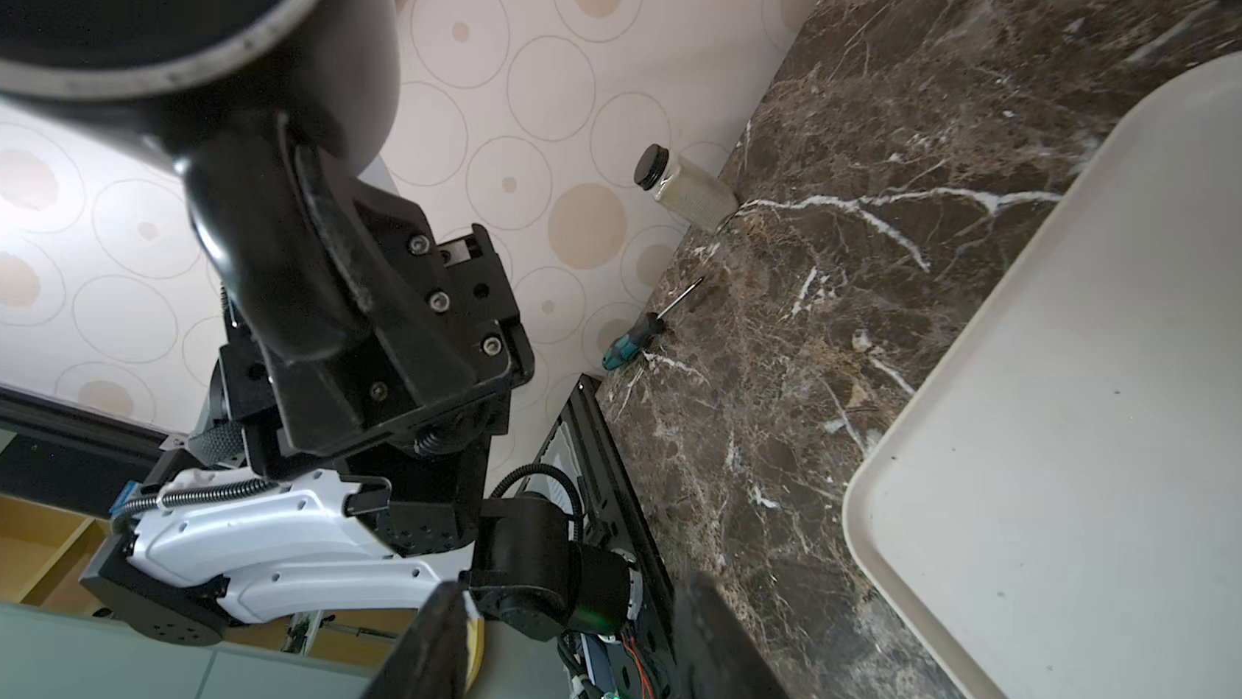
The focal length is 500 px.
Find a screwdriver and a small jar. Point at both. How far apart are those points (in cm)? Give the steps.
Screwdriver: pixel (634, 339), depth ~ 57.3 cm
Small jar: pixel (678, 183), depth ~ 49.4 cm
Offset in the image plane ~ 15.3 cm
Depth offset = 57.3 - 49.4 = 7.9 cm
Straight-line distance = sqrt(offset in the image plane**2 + depth offset**2) = sqrt(15.3**2 + 7.9**2) = 17.2 cm
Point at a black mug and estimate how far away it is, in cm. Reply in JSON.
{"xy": [15, 5], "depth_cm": 6.7}
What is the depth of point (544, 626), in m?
0.360
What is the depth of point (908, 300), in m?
0.312
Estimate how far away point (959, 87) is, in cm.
33.5
